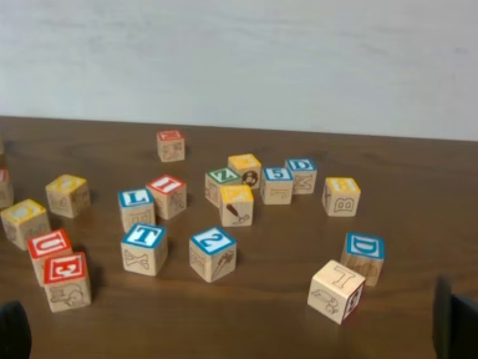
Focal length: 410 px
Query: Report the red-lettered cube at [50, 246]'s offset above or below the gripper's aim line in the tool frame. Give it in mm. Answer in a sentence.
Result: It's 105 millimeters down in the gripper's frame.
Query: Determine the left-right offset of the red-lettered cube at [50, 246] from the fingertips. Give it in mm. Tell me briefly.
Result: Around 145 millimeters to the left.
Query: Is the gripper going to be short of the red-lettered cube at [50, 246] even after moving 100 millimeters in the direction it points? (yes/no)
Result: yes
